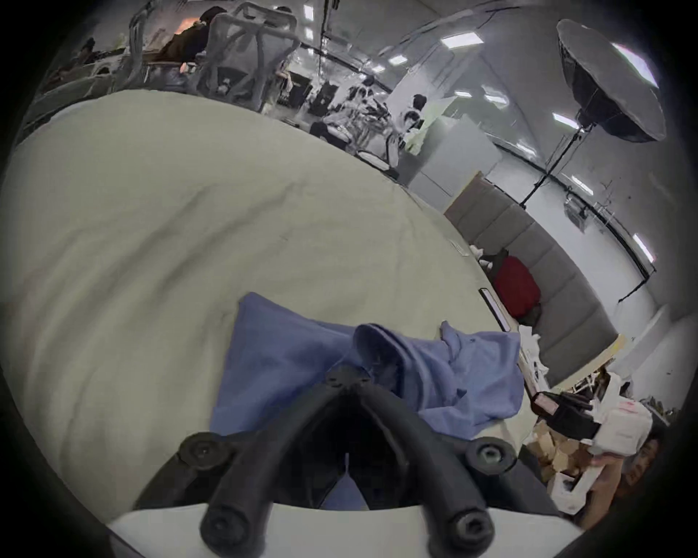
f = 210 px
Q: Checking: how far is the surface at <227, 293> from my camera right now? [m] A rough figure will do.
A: Around 0.13 meters.
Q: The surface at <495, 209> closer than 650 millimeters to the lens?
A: No.
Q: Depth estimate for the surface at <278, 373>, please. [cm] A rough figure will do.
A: Around 11 centimeters.
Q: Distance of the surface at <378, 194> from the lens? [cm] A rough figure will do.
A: The camera is 56 centimeters from the surface at <378, 194>.
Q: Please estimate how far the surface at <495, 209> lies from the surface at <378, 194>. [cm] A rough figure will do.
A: My estimate is 73 centimeters.
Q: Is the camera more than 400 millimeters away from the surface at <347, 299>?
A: No.
